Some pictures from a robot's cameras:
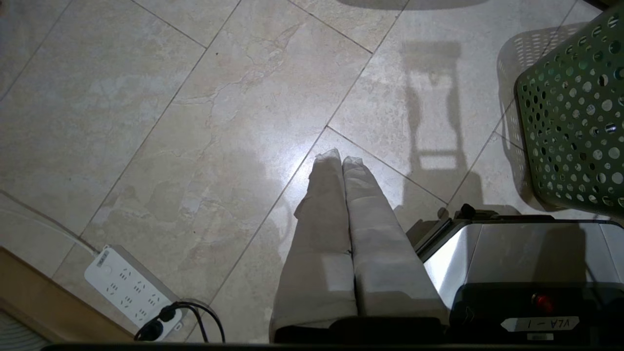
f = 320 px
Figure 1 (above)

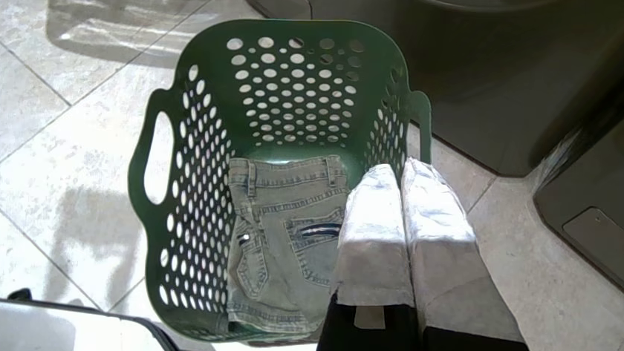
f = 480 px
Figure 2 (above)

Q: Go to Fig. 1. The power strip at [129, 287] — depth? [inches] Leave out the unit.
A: 26.9
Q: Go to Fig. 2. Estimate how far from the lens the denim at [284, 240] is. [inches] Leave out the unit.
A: 29.5
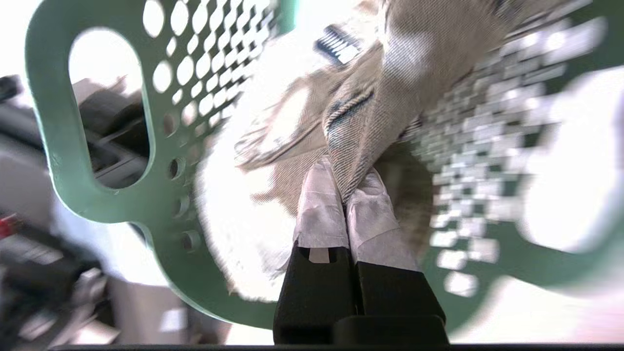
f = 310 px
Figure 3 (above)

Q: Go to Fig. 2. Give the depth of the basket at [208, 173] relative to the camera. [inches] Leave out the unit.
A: 26.8
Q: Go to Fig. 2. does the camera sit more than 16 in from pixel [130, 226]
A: yes
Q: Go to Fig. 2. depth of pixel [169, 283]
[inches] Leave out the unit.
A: 21.1
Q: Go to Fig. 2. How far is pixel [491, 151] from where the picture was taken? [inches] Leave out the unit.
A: 31.7
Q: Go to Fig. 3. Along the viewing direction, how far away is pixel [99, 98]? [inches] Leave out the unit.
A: 19.2
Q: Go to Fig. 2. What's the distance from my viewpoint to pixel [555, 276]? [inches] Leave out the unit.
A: 30.7
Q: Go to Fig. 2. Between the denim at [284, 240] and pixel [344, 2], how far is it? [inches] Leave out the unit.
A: 15.2
